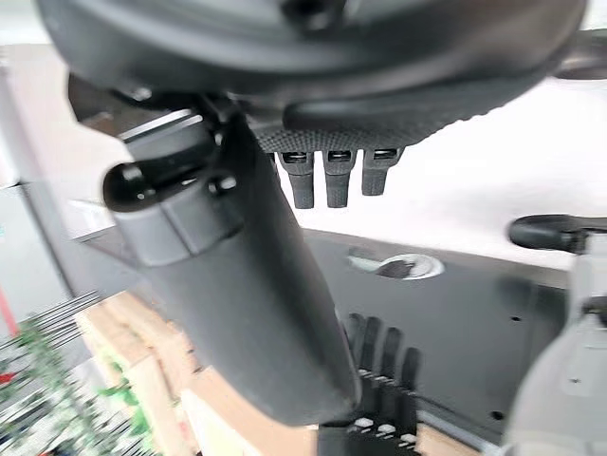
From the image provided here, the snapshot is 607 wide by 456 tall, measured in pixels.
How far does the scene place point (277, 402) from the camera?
9.0cm

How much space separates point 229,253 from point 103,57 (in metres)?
0.039

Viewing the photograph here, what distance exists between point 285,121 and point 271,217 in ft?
0.072

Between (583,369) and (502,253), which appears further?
(502,253)

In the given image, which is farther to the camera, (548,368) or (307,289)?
(548,368)

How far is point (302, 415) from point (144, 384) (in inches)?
28.58

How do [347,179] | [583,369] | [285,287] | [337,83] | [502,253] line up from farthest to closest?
[502,253]
[583,369]
[347,179]
[285,287]
[337,83]

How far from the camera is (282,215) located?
0.074 meters

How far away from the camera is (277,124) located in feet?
0.204

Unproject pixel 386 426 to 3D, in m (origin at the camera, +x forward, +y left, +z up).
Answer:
(0.238, -0.071, -0.159)

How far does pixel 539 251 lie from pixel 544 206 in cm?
9.1

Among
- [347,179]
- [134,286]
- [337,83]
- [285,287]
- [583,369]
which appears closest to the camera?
[337,83]

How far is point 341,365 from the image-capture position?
10.3cm

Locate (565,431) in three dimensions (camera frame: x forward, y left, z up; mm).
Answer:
(200, -192, -142)

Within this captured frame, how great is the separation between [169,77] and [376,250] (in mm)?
743

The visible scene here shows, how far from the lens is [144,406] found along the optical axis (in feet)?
2.191

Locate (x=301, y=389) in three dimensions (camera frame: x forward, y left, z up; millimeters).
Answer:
(90, 0, -49)

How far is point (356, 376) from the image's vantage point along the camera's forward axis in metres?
0.120

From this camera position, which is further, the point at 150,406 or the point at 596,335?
the point at 150,406

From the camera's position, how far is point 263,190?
0.064 m

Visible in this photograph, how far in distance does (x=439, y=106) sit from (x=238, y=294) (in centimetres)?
5.8

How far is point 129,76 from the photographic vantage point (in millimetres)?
43

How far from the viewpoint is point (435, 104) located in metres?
0.050
